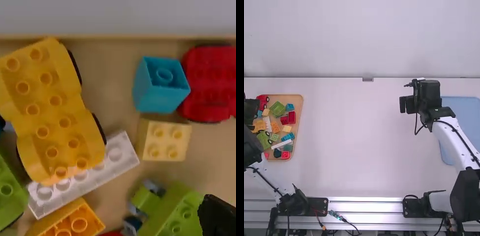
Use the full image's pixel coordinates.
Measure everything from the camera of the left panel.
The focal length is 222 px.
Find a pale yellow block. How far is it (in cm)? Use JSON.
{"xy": [164, 140], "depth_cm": 18.2}
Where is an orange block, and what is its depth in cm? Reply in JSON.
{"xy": [62, 230], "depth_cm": 17.8}
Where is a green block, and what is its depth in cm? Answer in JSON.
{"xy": [176, 223], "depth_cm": 20.1}
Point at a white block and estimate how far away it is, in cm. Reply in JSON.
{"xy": [123, 151], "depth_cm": 18.2}
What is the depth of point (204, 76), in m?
0.17
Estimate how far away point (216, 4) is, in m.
0.18
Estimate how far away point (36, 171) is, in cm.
14.8
